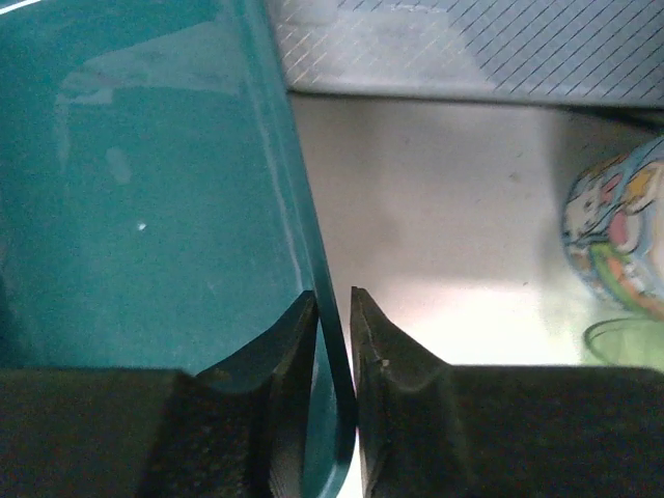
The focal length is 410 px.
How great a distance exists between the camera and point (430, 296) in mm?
188

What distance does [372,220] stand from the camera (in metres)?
0.186

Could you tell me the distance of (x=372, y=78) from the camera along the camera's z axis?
0.136 metres

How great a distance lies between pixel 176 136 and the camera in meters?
0.180

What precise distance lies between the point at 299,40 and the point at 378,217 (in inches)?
3.18

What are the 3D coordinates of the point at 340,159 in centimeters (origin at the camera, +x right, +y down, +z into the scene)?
(0.3, -4.2, 18.4)

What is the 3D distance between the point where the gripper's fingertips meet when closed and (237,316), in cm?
5.5

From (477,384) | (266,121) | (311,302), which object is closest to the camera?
(477,384)

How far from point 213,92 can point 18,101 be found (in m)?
0.090

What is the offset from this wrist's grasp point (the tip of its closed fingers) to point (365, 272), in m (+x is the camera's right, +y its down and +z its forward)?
(0.020, -0.008, 0.039)

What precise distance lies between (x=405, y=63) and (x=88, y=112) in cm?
14.2

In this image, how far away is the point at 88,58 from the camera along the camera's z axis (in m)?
0.178

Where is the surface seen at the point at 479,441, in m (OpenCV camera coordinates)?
(0.011, 0.014, 0.030)

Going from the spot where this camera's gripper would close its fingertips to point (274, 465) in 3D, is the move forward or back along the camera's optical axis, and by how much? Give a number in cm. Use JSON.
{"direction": "back", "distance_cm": 8.6}

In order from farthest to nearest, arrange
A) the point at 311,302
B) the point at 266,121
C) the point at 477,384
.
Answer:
the point at 266,121
the point at 311,302
the point at 477,384

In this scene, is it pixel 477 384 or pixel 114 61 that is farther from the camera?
pixel 114 61

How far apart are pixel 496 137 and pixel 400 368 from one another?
14.2cm

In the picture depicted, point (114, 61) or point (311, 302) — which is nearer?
point (311, 302)

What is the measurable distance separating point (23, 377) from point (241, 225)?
0.151 metres

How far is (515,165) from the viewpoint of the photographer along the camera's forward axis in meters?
0.183

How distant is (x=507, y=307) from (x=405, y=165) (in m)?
0.081

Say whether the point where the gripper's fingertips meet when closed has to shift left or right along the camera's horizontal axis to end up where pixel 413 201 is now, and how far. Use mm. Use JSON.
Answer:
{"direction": "right", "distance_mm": 41}

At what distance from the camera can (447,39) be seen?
0.134 meters

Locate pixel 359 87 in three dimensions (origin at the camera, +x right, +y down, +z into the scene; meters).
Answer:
(0.008, -0.055, 0.137)

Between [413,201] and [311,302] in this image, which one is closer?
[311,302]

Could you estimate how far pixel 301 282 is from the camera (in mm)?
183

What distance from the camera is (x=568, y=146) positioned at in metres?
0.182
